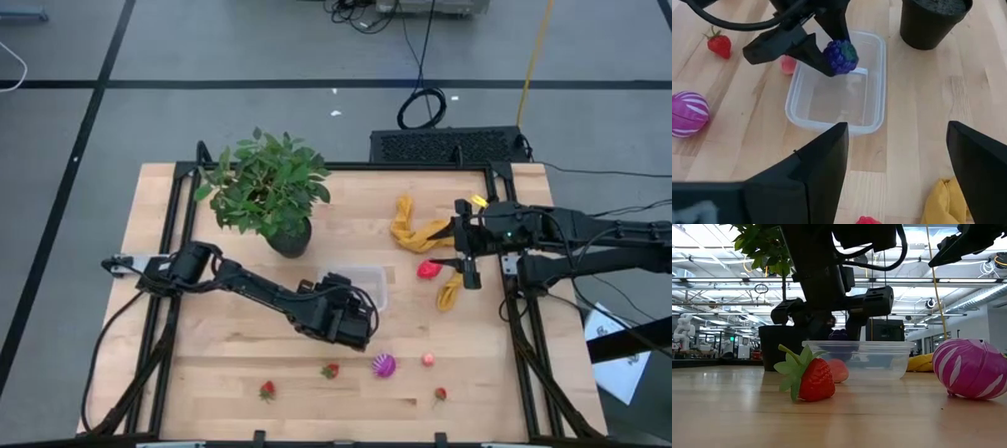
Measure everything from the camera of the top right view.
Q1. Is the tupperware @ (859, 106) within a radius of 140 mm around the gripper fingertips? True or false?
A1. false

